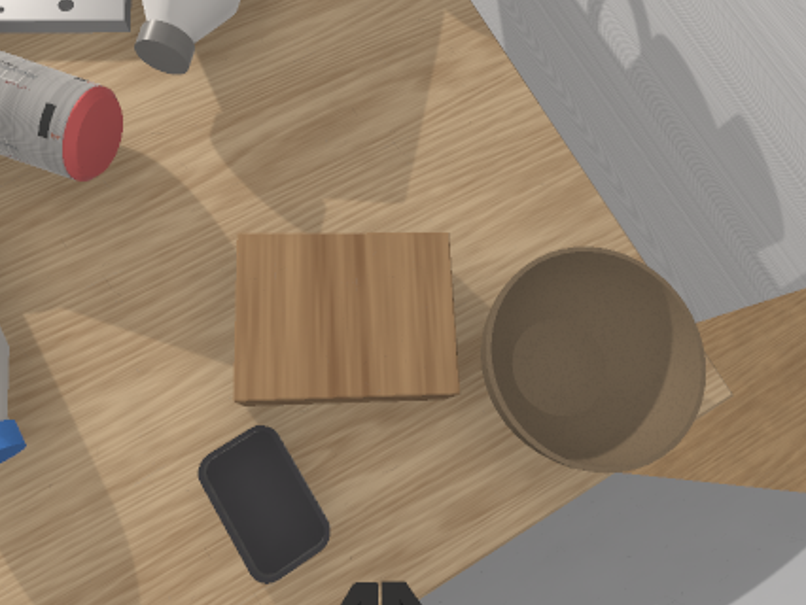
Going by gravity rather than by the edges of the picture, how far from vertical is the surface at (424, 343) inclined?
90°
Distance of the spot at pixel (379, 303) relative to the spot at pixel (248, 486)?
0.117 m
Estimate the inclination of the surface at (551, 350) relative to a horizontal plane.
0°
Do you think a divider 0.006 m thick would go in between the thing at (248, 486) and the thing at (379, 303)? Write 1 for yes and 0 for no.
1
